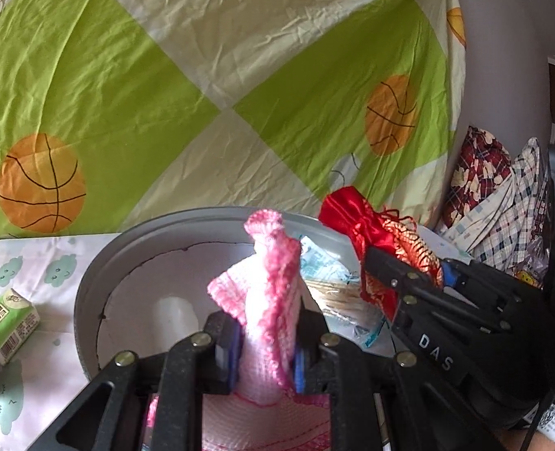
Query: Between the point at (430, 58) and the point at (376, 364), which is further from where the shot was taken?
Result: The point at (430, 58).
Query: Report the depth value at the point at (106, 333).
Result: About 15.0 centimetres.
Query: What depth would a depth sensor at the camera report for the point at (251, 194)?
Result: About 36.9 centimetres.
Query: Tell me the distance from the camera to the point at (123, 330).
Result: About 16.2 centimetres.
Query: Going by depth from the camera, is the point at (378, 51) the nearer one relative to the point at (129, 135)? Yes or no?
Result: No.
